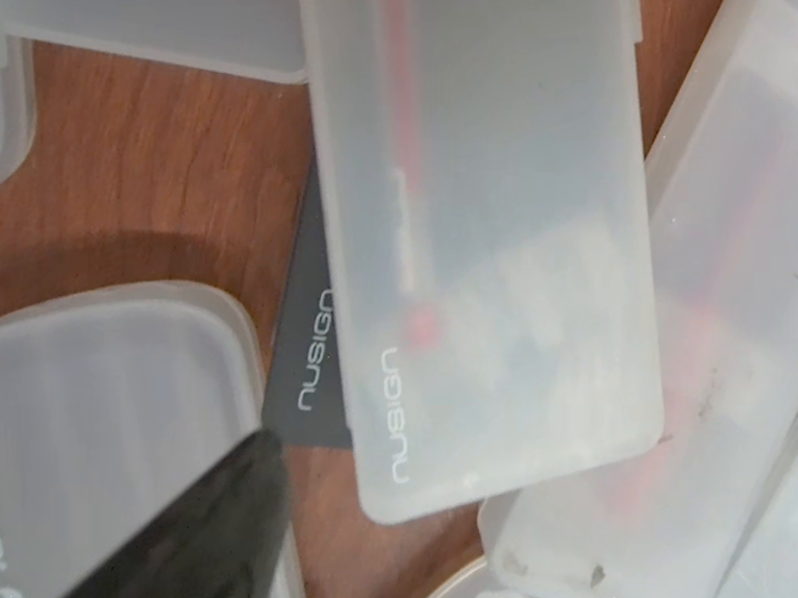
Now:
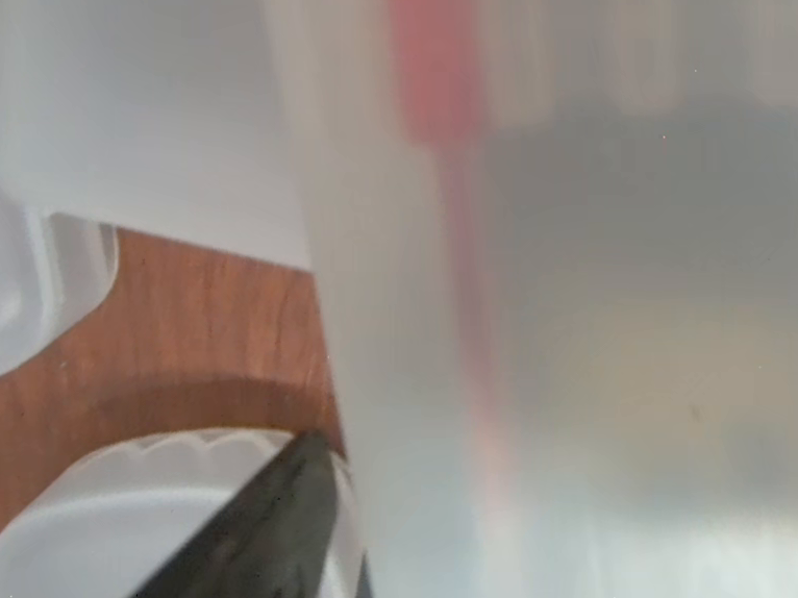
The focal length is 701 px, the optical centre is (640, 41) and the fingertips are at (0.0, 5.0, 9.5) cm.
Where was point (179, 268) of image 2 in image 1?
[95, 135]
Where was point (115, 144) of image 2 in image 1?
out of view
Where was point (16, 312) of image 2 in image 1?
out of view
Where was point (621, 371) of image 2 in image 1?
[490, 75]
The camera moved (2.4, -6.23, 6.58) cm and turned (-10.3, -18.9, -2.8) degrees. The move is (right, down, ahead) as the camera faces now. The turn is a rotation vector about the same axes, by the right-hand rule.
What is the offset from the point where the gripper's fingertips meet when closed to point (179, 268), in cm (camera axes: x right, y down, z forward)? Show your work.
Match in image 1: (95, 135)
Lens distortion: small
With the camera's turn undone = (95, 135) rotated by (10.3, 18.9, 2.8) degrees = (400, -15)
Shift in y = -15 − 268 = -283 px
Pixels from centre = -15 − 41 = -56 px
Depth = (focal length × move down − pixels from centre × move ahead) / shift = (701 × (-6.23) − (-56) × 6.58) / (-283) = (-4367.23 − (-368.48)) / (-283) = -3998.75 / (-283) = 14.1 cm
Right of the camera ≈ -9.3 cm
Down from the camera ≈ 4.3 cm
From the fingertips = (right, down, depth) − fingertips = (-9.3, 4.3, 14.1) − (0.0, 5.0, 9.5) = (-9.3, -0.7, 4.6) cm
Between the fingers? no
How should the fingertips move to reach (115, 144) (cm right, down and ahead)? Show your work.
Match in image 1: out of view, so can't triangulate
Depth ≈ 11.9 cm
Right of the camera = (x − centre x) × depth / focal length = (115 − 640) × 11.9 / 701 = -8.9 cm
Down from the camera = (y − centre y) × depth / focal length = (144 − 41) × 11.9 / 701 = 1.7 cm
From the fingertips = (right, down, depth) − fingertips = (-8.9, 1.7, 11.9) − (0.0, 5.0, 9.5) = (-8.9, -3.3, 2.4) cm
Between the fingers? no
